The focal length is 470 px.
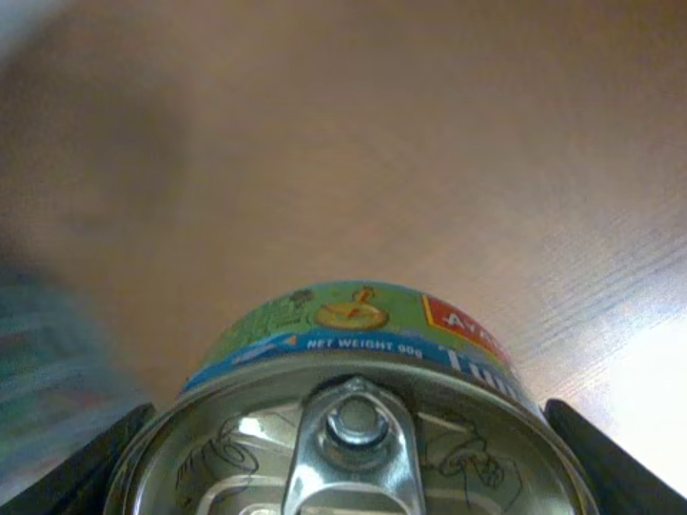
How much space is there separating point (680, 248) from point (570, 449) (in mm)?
257

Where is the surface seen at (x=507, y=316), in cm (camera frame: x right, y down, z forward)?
(10.2, 3.7, 28.7)

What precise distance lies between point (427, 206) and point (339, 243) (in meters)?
0.06

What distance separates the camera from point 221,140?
29.9cm

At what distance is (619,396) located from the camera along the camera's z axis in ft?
0.93

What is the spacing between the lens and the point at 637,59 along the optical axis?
0.26 metres

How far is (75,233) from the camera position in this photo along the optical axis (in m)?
0.32

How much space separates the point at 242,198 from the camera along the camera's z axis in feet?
0.99

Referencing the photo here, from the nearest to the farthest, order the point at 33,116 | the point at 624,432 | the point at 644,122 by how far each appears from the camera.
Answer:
the point at 644,122
the point at 624,432
the point at 33,116

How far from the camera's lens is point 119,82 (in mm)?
304

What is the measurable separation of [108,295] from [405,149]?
0.23 metres

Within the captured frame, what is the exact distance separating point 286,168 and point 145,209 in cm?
10.2

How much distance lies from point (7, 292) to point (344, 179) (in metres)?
0.26

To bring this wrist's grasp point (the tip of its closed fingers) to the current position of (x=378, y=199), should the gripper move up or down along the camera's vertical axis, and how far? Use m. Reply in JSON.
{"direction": "up", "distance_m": 0.071}

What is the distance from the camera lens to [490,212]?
28.0cm

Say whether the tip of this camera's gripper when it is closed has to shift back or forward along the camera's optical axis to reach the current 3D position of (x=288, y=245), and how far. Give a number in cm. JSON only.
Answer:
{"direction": "forward", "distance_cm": 20.7}

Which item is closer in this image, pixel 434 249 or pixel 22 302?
pixel 434 249

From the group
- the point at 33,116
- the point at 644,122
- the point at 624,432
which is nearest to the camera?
the point at 644,122

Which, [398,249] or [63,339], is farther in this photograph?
[63,339]

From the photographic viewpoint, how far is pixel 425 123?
27.9 cm

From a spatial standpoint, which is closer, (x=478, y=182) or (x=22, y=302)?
(x=478, y=182)

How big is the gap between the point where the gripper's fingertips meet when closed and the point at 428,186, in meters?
0.21

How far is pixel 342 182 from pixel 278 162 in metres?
0.04

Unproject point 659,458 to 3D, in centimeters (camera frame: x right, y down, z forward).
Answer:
(19.8, 12.6, 28.4)

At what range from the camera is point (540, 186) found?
0.897ft

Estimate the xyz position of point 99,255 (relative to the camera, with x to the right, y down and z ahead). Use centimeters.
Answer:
(-16.8, -0.2, 32.3)

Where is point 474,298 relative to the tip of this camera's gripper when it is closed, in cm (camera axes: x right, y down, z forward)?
(8.0, -0.9, 19.3)
